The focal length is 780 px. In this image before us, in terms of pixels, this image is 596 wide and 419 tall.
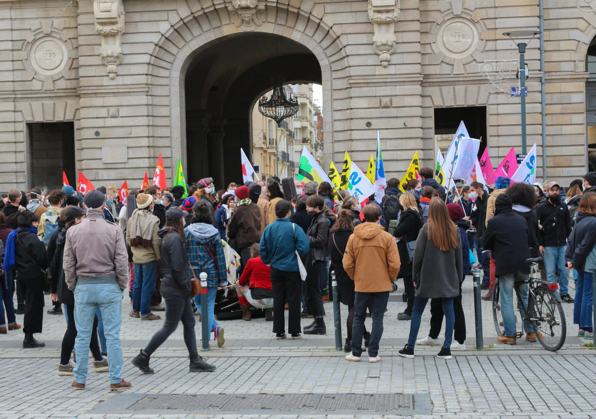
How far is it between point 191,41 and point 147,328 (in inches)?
618

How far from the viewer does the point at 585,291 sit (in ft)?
33.8

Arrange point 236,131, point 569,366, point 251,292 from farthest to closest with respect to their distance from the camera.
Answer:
1. point 236,131
2. point 251,292
3. point 569,366

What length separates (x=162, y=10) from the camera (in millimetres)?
25266

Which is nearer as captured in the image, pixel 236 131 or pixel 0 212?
pixel 0 212

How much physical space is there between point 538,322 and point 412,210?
2848mm

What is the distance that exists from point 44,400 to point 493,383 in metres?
4.57

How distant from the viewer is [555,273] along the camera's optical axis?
13.2 meters

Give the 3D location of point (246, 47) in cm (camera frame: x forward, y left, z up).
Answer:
(3272, 217, 683)

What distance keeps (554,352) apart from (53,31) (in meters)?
21.7

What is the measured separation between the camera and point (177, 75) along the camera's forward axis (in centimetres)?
2573

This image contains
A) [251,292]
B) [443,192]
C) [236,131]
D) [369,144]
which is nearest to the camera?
[251,292]

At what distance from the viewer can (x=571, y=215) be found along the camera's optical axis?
13.3 m

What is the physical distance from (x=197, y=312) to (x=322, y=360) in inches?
148

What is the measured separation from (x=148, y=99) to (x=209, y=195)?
1216 cm

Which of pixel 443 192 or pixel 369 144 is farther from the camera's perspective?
pixel 369 144

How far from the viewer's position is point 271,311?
12227 mm

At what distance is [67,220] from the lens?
940cm

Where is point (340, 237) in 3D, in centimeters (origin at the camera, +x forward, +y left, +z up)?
(1031, -57, -37)

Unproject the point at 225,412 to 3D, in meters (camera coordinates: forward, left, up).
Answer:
(7.21, 0.67, -1.88)

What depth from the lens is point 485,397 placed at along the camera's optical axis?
7.50 meters

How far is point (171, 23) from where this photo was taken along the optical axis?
997 inches
